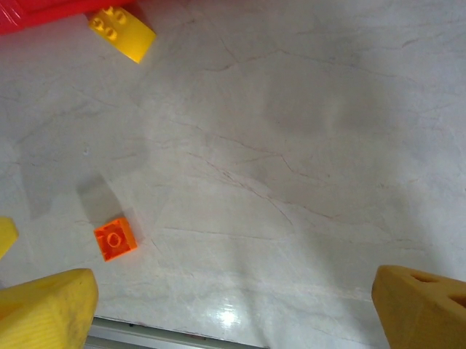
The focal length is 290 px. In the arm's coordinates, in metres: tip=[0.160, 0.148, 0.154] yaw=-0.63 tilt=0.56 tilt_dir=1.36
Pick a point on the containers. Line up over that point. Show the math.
Containers: at (36, 11)
Where the gripper would land: (277, 225)
Gap right in the picture ≈ -0.205 m
Gap up in the picture ≈ 0.192 m
Picture right, in the arm's axes = (cos(yaw), sin(yaw)) = (cos(-0.63), sin(-0.63)) = (0.808, -0.589)
Picture up, in the arm's axes = (-sin(yaw), cos(yaw)) = (0.589, 0.808)
Move = gap right × picture right + gap up × picture up = -0.205 × (0.808, -0.589) + 0.192 × (0.589, 0.808) = (-0.053, 0.276) m
Goal = tip + move = (0.160, 0.148) + (-0.053, 0.276) = (0.107, 0.424) m
Length of the move = √((-0.053)² + 0.276²) = 0.281 m
Lined up before moving (within 0.02 m)? 0.281 ≥ 0.02, so no
